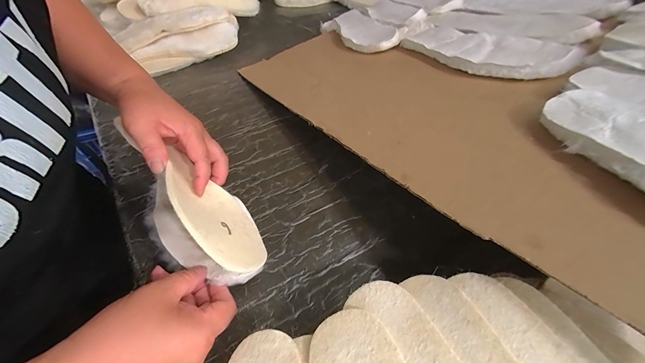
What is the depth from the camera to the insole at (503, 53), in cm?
42.2
